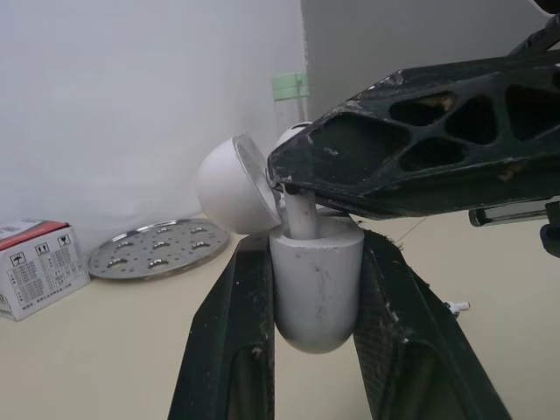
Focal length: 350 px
Range to the spot at pixel x=210, y=168?
7.5 cm
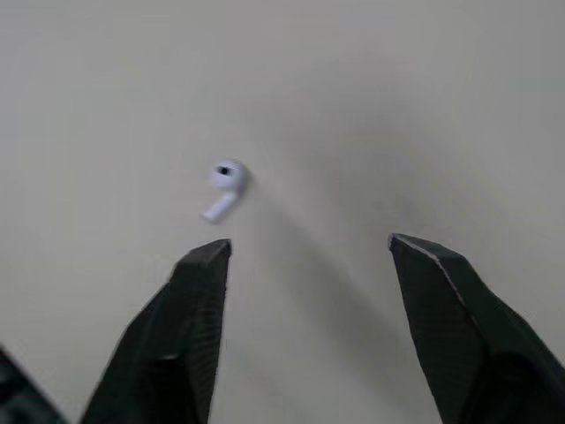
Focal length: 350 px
Range to the spot at pixel x=418, y=315?
8.4 cm
